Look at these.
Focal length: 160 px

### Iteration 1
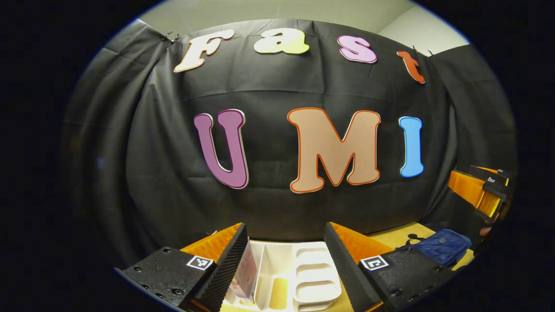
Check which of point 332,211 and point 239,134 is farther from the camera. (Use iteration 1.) point 332,211
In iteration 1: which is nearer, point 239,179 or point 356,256 point 356,256

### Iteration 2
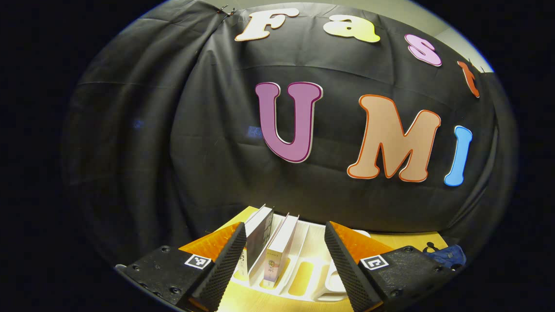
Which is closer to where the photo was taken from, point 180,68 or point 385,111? point 385,111
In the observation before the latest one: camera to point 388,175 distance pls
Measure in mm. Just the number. 504
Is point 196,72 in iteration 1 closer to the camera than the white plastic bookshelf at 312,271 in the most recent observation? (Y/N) N.
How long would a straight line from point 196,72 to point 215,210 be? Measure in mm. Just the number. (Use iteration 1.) 726
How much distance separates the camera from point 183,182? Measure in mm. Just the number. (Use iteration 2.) 603
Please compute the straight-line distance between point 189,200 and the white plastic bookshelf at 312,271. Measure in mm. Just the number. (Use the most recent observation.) 613
